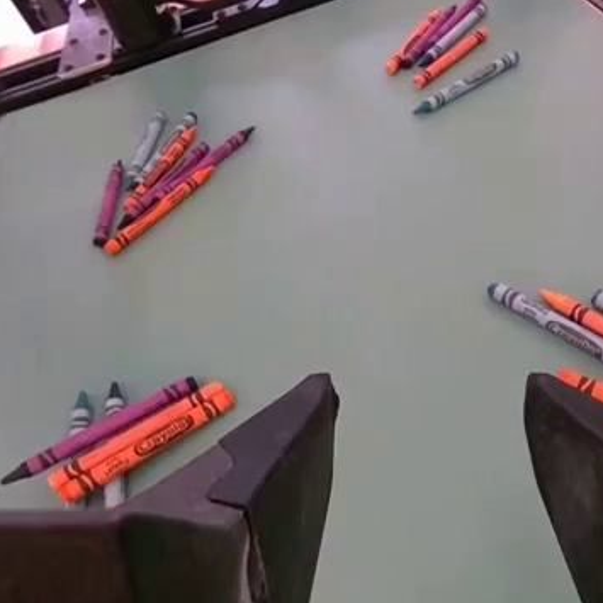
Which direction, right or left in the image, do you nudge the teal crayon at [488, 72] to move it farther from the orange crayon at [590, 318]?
left

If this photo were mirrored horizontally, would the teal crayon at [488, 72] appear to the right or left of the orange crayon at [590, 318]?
right

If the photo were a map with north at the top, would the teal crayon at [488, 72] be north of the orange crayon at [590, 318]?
yes

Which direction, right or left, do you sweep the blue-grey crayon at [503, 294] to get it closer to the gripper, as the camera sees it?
left

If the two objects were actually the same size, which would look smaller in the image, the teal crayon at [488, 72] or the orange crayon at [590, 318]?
the teal crayon

